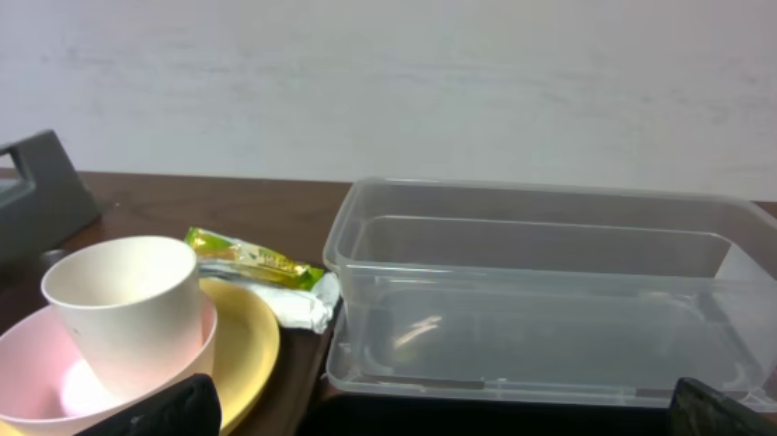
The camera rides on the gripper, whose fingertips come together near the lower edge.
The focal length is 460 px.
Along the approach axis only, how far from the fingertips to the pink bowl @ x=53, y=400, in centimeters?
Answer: The forward offset of the pink bowl @ x=53, y=400 from the gripper's fingertips along the gripper's pointing direction is 13.8 centimeters.
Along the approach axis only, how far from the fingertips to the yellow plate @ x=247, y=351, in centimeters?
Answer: The forward offset of the yellow plate @ x=247, y=351 from the gripper's fingertips along the gripper's pointing direction is 18.2 centimeters.
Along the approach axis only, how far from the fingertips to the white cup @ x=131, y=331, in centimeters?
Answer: The forward offset of the white cup @ x=131, y=331 from the gripper's fingertips along the gripper's pointing direction is 12.8 centimeters.
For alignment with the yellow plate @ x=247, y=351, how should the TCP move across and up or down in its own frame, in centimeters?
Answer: Aligning the claw with the yellow plate @ x=247, y=351 in the tool frame takes 13.2 centimeters left and 12.1 centimeters down.
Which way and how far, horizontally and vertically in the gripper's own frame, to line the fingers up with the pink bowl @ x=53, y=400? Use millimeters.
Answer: The in-plane displacement from the gripper axis to the pink bowl @ x=53, y=400 amounts to 234 millimeters left and 126 millimeters down.
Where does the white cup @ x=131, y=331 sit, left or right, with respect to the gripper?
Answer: Compared with the jaws, the white cup @ x=131, y=331 is off to the left.
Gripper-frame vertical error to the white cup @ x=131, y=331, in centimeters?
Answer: The gripper's vertical error to the white cup @ x=131, y=331, expressed in its own frame, is 6.8 centimeters down.
